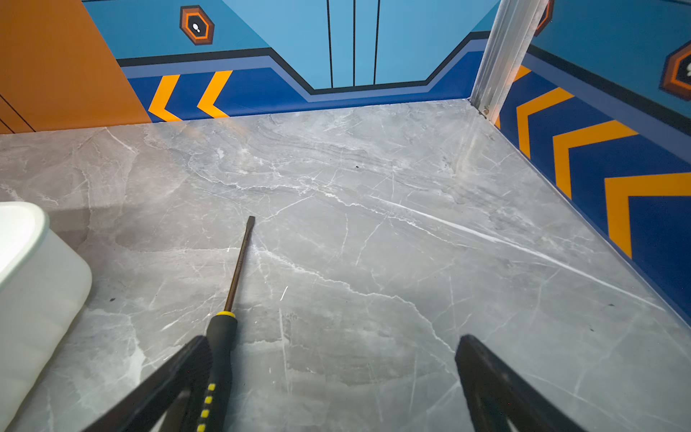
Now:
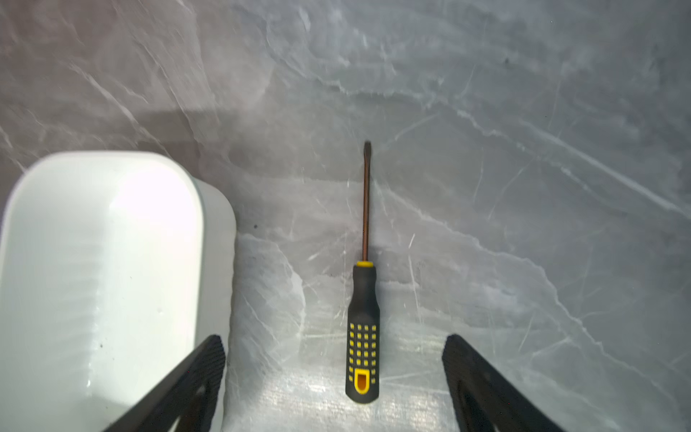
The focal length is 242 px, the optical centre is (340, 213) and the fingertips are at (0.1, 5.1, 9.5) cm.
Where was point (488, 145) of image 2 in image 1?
[350, 212]
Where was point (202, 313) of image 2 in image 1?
out of view
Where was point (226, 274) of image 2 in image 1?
[39, 349]
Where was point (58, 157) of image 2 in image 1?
out of view
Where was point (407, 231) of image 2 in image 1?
[280, 284]
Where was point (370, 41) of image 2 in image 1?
[264, 162]
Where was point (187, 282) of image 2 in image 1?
out of view
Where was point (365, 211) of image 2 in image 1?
[239, 270]
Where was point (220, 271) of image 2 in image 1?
[29, 338]
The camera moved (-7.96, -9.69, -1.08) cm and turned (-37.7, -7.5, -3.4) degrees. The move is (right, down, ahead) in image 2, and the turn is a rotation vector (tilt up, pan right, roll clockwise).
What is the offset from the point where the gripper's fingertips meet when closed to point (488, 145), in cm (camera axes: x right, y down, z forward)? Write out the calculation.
Match in image 1: (350, 212)
Lens distortion: small
Without the rotation = (350, 212) rotated by (37.7, 7.5, 3.4) degrees = (396, 24)
Parallax in y = 24 − 145 = -121 px
Pixels from centre = 24 − 213 = -189 px
Depth = (focal length × move down − pixels from centre × move ahead) / parallax = (242 × (-9.69) − (-189) × (-1.08)) / (-121) = (-2344.98 − 204.12) / (-121) = -2549.1 / (-121) = 21.1 cm
Right of the camera ≈ 13.0 cm
Down from the camera ≈ -5.5 cm
Offset = (right, down, depth) − fingertips = (13.0, -5.5, 21.1) − (0.1, 5.1, 9.5) = (12.9, -10.6, 11.6) cm
Between the fingers? no
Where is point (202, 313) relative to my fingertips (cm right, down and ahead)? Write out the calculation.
Match in image 1: out of view, so can't triangulate
Depth by eye ≈ 17.0 cm
Right of the camera ≈ -9.7 cm
Down from the camera ≈ 6.5 cm
Offset = (right, down, depth) − fingertips = (-9.7, 6.5, 17.0) − (0.1, 5.1, 9.5) = (-9.8, 1.4, 7.5) cm
Between the fingers? no
